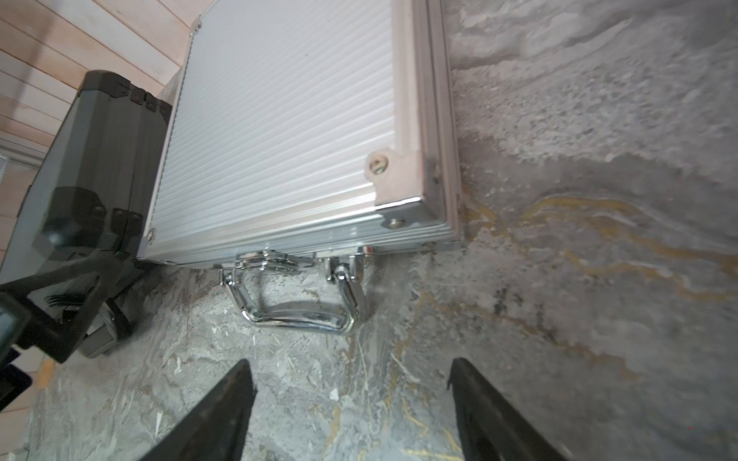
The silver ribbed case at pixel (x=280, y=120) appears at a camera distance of 13 cm.
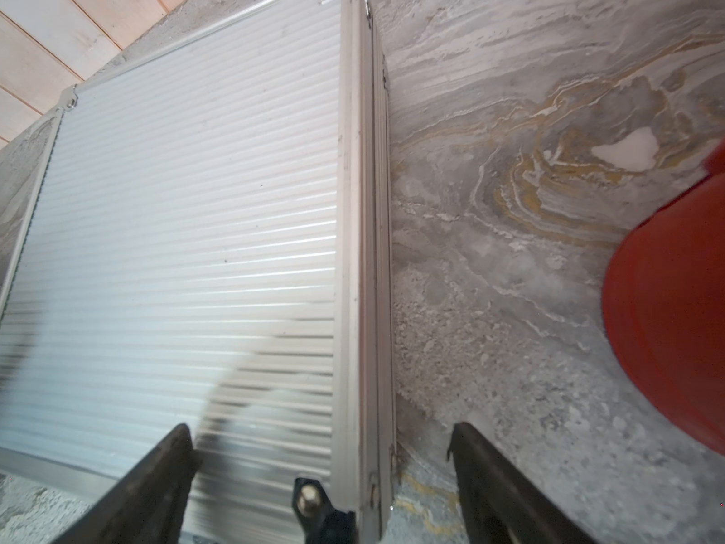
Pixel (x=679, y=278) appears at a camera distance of 9 cm.
